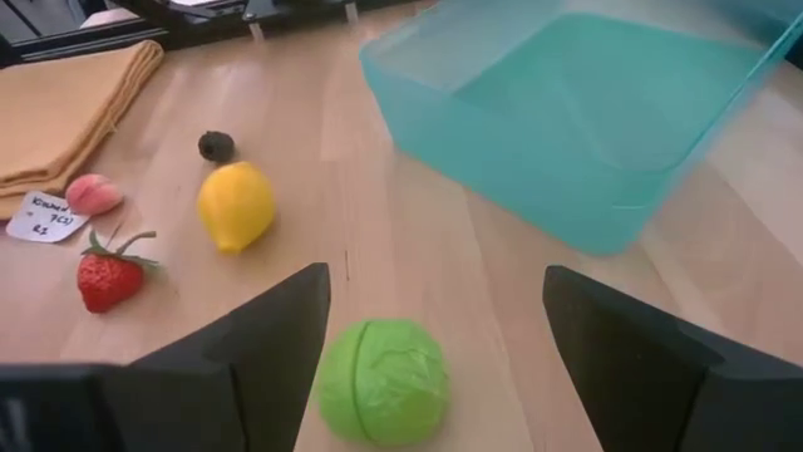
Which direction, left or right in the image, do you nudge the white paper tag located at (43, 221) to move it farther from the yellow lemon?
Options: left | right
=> left
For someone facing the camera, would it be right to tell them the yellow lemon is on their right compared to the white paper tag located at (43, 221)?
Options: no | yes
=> no
